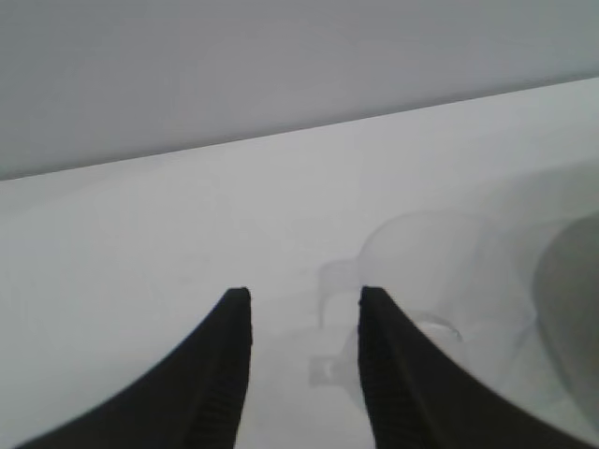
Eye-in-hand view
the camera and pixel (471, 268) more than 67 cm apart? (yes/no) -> no
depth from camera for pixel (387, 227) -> Pixel (387, 227) sits about 32.0 cm away.
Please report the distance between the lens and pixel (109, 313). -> Its depth is about 28.0 cm.
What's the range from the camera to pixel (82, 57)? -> Somewhere near 35.4 cm.
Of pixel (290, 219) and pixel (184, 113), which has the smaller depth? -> Closer: pixel (290, 219)
